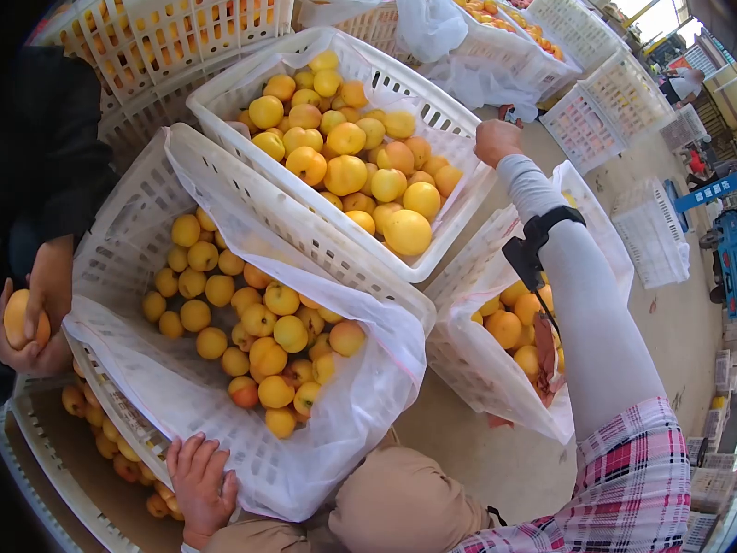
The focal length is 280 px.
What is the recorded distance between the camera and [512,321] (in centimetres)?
44.5

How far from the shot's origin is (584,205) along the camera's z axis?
523mm

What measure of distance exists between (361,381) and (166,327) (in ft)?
1.49

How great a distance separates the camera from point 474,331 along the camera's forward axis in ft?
1.14

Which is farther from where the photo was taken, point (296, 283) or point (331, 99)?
point (331, 99)

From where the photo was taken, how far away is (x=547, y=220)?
25.0 centimetres

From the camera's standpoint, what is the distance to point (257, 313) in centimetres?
48.8

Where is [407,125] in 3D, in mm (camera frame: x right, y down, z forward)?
(75, -308, 511)

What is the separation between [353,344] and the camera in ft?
1.66

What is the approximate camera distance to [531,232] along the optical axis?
273 millimetres

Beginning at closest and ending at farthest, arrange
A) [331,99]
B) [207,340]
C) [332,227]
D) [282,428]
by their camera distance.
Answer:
[332,227]
[282,428]
[207,340]
[331,99]

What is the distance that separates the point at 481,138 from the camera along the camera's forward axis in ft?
1.25

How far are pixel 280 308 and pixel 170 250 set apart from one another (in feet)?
0.94

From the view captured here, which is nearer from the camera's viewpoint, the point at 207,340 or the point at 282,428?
the point at 282,428

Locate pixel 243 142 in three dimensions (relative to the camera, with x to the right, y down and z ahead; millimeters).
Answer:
(-178, -188, 339)

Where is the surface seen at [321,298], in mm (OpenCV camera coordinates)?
(-59, 27, 350)

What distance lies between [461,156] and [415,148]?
101 mm

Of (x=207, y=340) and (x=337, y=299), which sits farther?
(x=207, y=340)

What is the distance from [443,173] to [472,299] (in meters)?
0.27

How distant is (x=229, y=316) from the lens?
59.6cm

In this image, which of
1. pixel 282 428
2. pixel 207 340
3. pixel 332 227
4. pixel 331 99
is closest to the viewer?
pixel 332 227

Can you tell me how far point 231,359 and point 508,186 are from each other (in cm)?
56.4

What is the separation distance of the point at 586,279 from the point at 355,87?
0.55 metres
